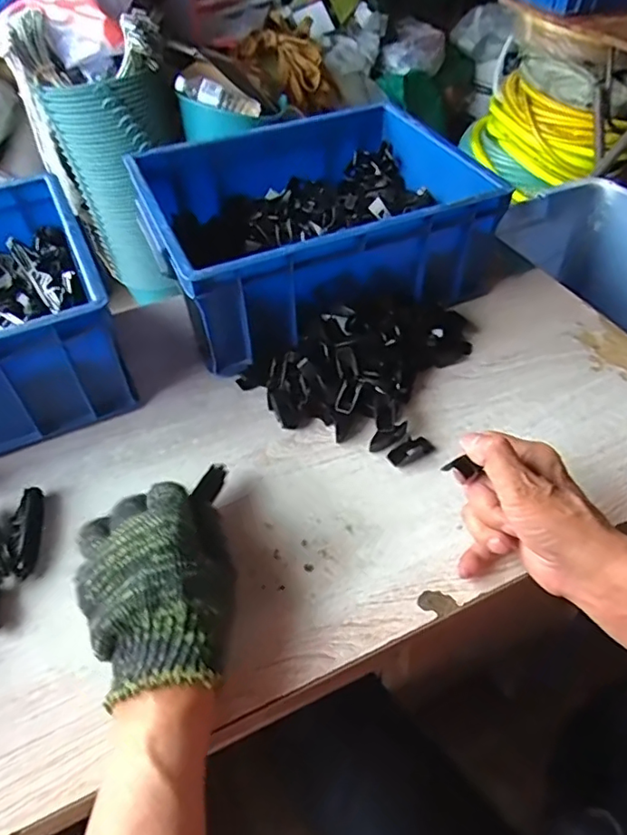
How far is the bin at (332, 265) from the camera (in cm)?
64.1
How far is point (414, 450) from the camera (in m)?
0.493
